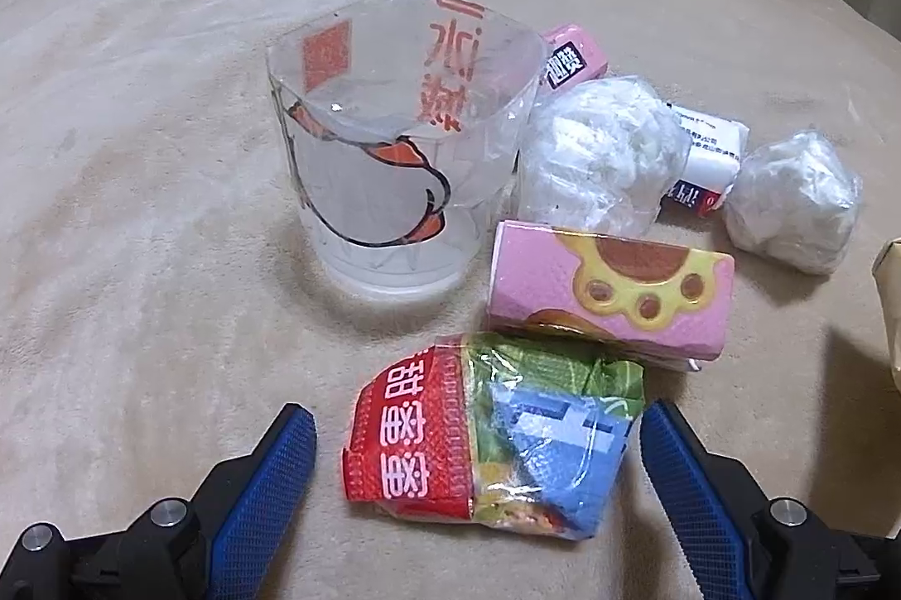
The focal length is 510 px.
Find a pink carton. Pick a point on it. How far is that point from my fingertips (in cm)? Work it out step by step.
Where the fingertips would meet: pixel (480, 414), depth: about 13.1 cm
Pink carton: pixel (660, 300), depth: about 11.7 cm
Ahead = object depth - fingertip depth = 11.7 - 13.1 = -1.4 cm
Right of the fingertips: about 4.3 cm
Down from the fingertips: about -3.0 cm
Total distance = sqrt(ahead^2 + right^2 + down^2) = sqrt((-1.4)^2 + 4.3^2 + (-3.0)^2) = 5.4 cm
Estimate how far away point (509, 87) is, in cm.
13.2
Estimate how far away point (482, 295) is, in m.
0.156
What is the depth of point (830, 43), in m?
0.404
